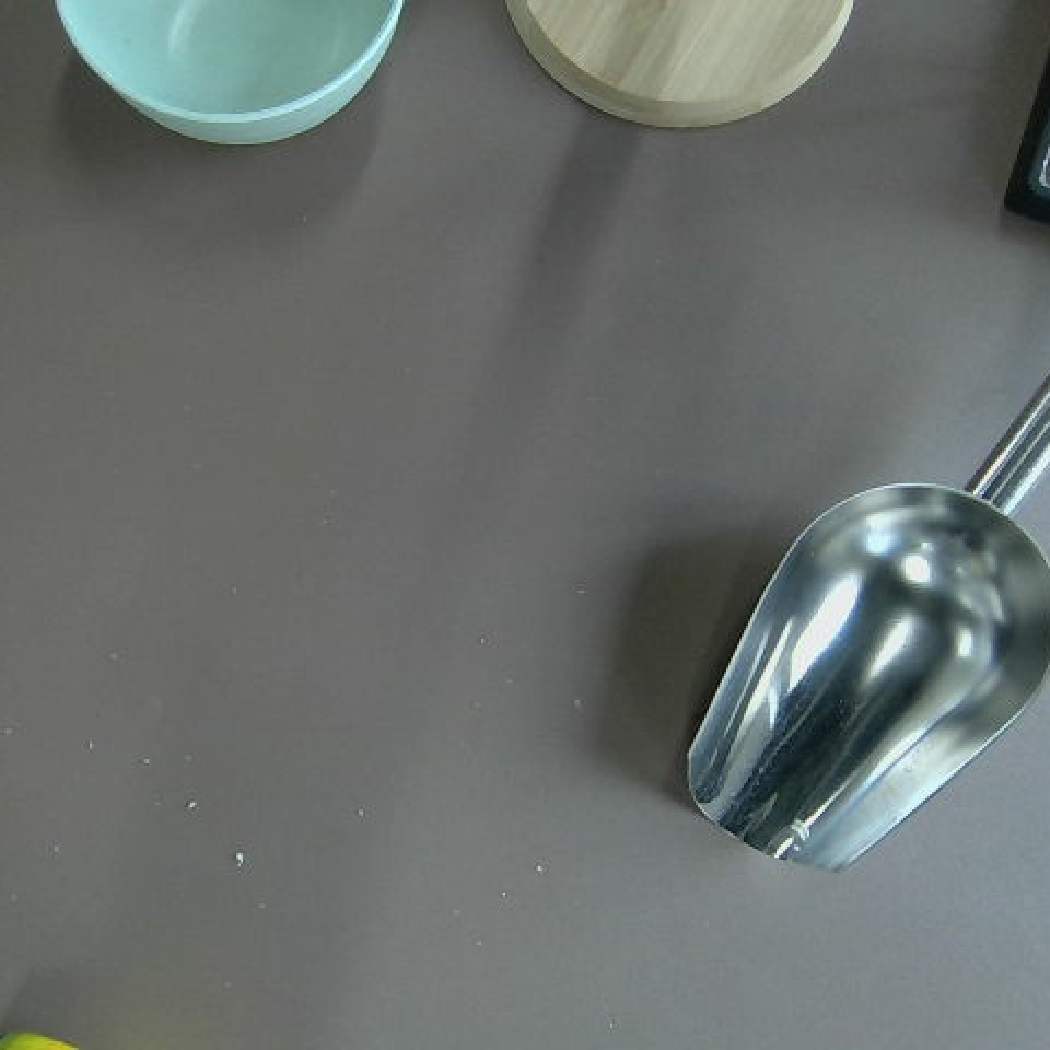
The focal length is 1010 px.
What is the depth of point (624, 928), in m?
0.38
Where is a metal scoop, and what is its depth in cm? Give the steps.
Location: (900, 639)
Endpoints: (856, 496), (1031, 695)
Apparent size = sqrt((1031 - 856)^2 + (695 - 496)^2) = 265 px
Actual size ≈ 9.2 cm
Depth = focal length * actual size / apparent size = 1010 * 9.2 / 265 = 35.1 cm
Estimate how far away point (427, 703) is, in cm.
39.1
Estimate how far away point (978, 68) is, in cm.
42.7
